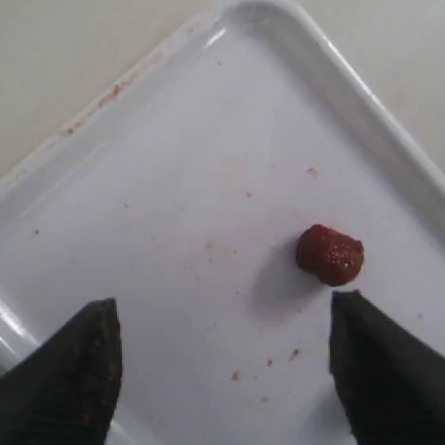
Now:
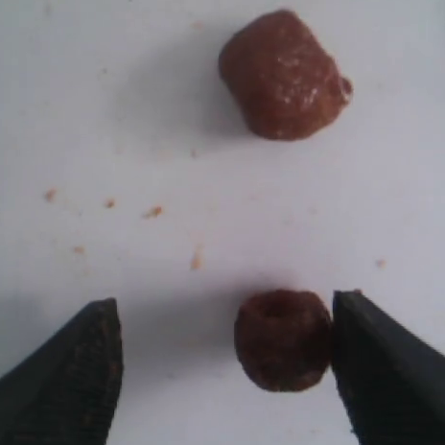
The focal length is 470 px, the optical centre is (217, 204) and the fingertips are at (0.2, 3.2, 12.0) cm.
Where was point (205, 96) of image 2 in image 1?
[291, 277]
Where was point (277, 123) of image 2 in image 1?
[329, 273]
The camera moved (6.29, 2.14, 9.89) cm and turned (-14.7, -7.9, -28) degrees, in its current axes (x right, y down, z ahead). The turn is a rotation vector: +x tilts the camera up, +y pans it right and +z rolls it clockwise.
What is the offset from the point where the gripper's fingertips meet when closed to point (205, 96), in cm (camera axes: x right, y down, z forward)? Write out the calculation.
Match in image 1: (291, 277)
Lens distortion: small
With the camera's turn undone = (291, 277) rotated by (14.7, 7.9, 28) degrees = (340, 203)
Shift in x = 340 - 205 = 135 px
Pixels from centre = 340 - 217 = 123 px
Depth = (focal length × move right - pixels from centre × move ahead) / shift = (470 × 6.29 - 123 × 9.89) / 135 = (2956.3 - 1216.47) / 135 = 1739.83 / 135 = 12.9 cm
Right of the camera = (x - centre x) × depth / focal length = (205 - 217) × 12.9 / 470 = -0.3 cm
Down from the camera = (y - centre y) × depth / focal length = (96 - 204) × 12.9 / 470 = -3.0 cm
From the fingertips = (right, down, depth) - fingertips = (-0.3, -3.0, 12.9) - (0.2, 3.2, 12.0) = (-0.5, -6.2, 0.9) cm
Between the fingers? no
